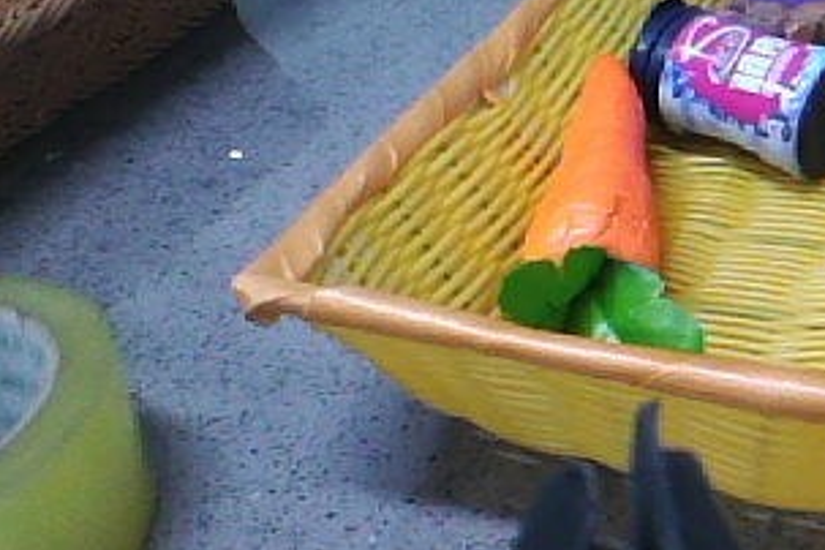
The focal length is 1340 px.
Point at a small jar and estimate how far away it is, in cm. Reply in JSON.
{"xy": [720, 77], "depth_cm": 48.0}
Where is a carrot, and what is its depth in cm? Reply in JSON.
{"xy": [597, 202], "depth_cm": 39.9}
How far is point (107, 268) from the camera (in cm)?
47.4
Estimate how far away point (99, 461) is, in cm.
34.9
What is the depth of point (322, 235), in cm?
36.3
